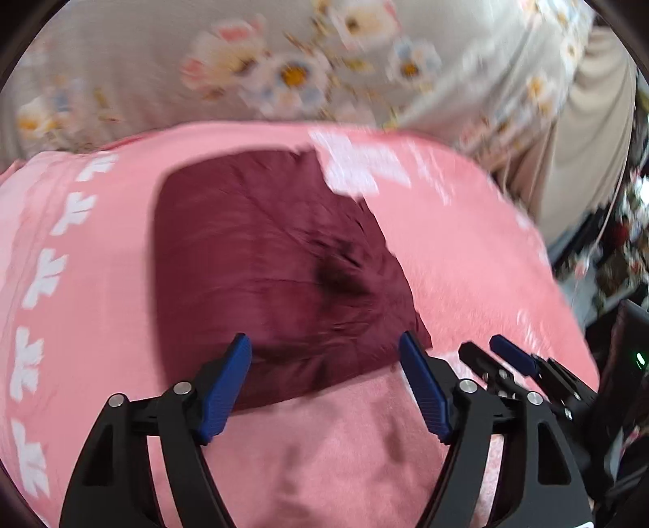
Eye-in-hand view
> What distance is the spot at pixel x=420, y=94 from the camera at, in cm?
about 54.7 centimetres
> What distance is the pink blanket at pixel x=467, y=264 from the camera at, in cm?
about 41.8 centimetres
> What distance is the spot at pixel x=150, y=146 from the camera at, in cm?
about 41.2 centimetres
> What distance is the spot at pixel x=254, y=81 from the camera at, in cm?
about 43.3 centimetres
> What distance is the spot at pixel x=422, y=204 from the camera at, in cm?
about 50.1 centimetres
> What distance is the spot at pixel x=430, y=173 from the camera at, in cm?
about 60.7 centimetres
